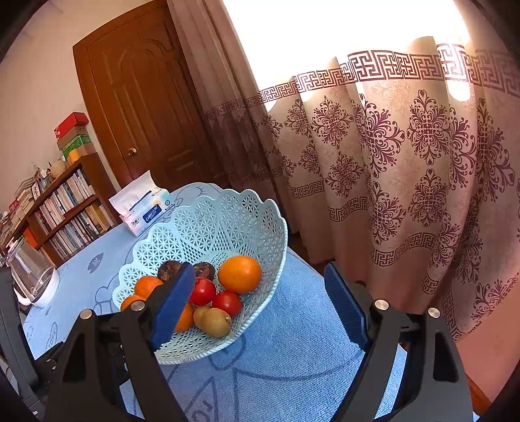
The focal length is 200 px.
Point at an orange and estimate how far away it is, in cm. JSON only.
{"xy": [239, 273], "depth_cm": 17.5}
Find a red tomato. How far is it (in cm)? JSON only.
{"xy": [204, 291], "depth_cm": 16.8}
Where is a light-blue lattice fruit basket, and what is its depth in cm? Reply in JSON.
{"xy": [212, 230], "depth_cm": 27.3}
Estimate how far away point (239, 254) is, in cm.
24.4
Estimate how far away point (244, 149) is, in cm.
100.1
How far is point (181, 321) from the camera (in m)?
0.16
